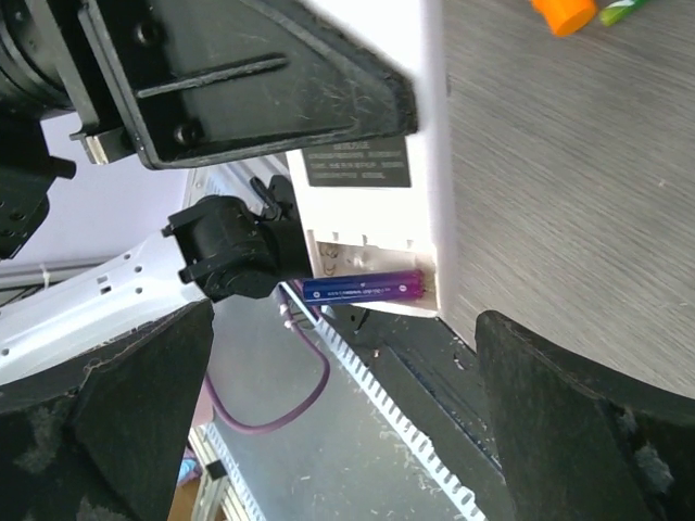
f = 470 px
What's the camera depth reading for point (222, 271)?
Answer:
15.4 inches.
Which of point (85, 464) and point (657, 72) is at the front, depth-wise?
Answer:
Point (85, 464).
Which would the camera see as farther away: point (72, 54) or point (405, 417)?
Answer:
Point (405, 417).
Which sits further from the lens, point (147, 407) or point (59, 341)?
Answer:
Point (59, 341).
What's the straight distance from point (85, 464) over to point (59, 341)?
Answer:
13.6 inches.
